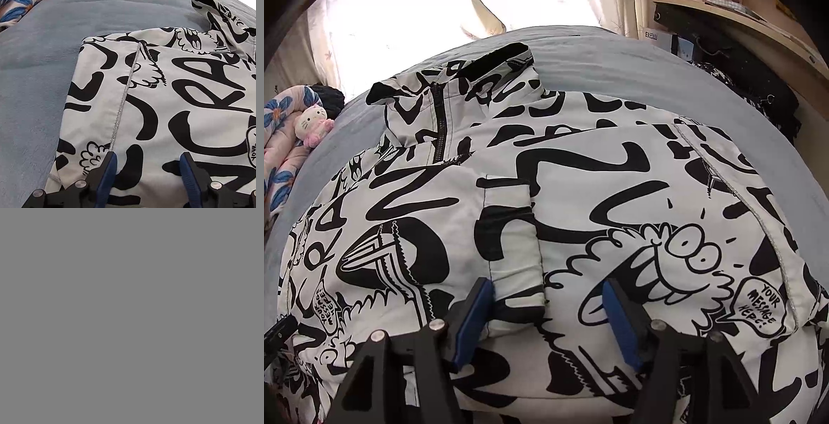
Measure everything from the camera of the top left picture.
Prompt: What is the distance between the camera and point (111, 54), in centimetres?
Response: 20

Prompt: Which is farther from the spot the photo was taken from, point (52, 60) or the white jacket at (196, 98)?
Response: point (52, 60)

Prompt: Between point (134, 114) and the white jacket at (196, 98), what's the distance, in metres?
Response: 0.08

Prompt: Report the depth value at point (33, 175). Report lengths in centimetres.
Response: 12

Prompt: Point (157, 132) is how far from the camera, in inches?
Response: 5

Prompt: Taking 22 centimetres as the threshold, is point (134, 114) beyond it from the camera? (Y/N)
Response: N

